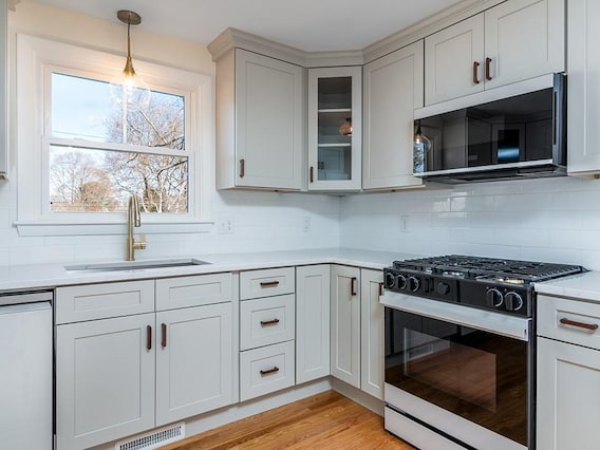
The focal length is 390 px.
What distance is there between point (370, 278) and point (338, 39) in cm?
161

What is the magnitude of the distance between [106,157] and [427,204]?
2.15 meters

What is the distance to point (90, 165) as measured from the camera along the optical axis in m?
2.43

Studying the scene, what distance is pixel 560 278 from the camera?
5.51 feet

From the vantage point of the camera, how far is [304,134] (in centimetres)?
287

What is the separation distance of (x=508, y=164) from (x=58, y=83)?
2543 millimetres

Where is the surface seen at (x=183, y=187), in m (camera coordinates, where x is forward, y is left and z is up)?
(2.75, 0.82, 0.26)

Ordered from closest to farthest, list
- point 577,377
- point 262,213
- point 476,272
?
1. point 577,377
2. point 476,272
3. point 262,213

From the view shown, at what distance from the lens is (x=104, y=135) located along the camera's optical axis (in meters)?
2.47

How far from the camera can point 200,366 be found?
85.1 inches

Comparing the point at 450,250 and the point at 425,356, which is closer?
the point at 425,356

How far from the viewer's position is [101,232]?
2.41 m

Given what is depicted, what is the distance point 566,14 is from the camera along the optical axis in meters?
1.74

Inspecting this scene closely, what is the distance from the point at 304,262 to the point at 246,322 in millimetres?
523

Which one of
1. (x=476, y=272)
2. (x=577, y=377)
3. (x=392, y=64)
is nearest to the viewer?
(x=577, y=377)

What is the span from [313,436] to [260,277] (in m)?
0.94

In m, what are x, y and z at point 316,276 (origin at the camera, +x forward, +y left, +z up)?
(2.59, -0.11, -0.34)

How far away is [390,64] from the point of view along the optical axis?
102 inches

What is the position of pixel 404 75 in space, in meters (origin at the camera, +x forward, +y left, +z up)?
(2.49, -0.67, 0.96)

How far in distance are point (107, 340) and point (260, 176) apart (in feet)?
4.46

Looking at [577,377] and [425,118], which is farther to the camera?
[425,118]

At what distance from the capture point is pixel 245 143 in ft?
8.57

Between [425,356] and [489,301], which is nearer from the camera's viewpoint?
[489,301]
